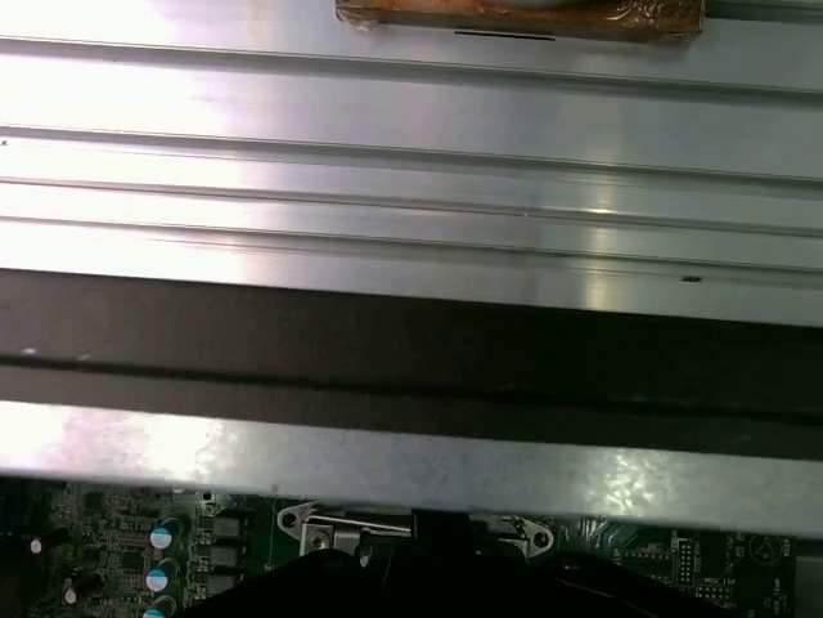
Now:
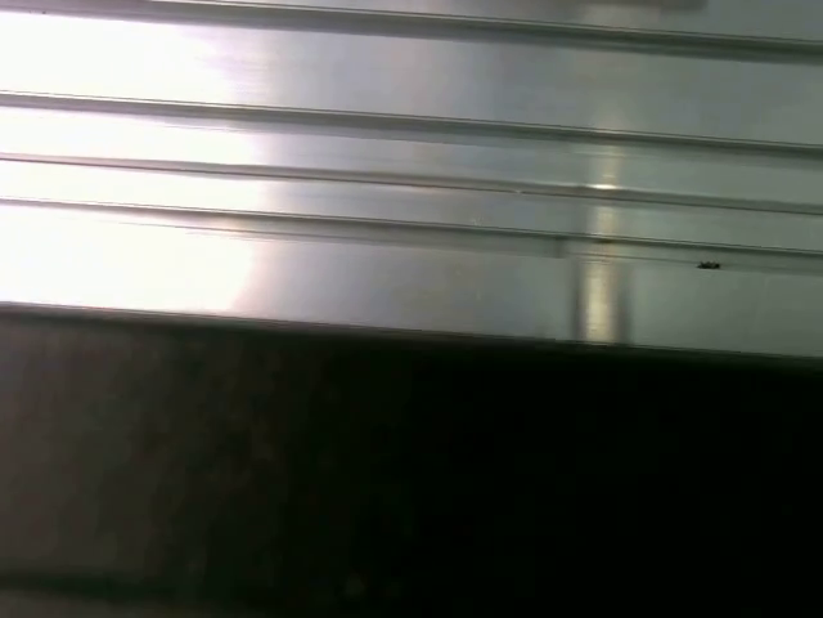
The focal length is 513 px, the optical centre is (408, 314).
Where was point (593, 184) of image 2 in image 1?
[589, 209]
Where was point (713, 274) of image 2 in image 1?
[694, 286]
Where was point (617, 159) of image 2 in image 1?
[613, 187]
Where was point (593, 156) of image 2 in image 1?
[589, 184]
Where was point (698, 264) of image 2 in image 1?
[683, 278]
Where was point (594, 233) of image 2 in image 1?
[588, 251]
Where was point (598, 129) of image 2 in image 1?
[594, 161]
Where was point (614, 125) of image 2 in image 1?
[607, 158]
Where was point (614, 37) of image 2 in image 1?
[607, 84]
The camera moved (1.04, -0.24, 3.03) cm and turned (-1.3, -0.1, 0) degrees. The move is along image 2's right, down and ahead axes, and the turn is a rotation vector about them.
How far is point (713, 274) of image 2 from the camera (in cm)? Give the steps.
In image 1: (694, 286)
Lens distortion: small
With the camera's turn undone = (694, 286) rotated by (1.3, 0.1, 0) degrees = (696, 274)
Shift in x = 696 - 713 = -17 px
Pixels from centre = 696 - 408 = 288 px
Depth = (focal length * move right - pixels from centre * move ahead) / shift = (513 * 1.04 - 288 * 3.03) / (-17) = (533.52 - 872.64) / (-17) = -339.12 / (-17) = 19.9 cm
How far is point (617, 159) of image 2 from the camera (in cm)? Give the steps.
In image 1: (613, 187)
Lens distortion: small
With the camera's turn undone = (613, 187) rotated by (1.3, 0.1, 0) degrees = (615, 174)
Shift in y = 174 - 159 = 15 px
Pixels from centre = 174 - 314 = -140 px
Depth = (focal length * move down - pixels from centre * move ahead) / shift = (513 * (-0.24) - (-140) * 3.03) / 15 = (-123.12 - (-424.2)) / 15 = 301.08 / 15 = 20.1 cm
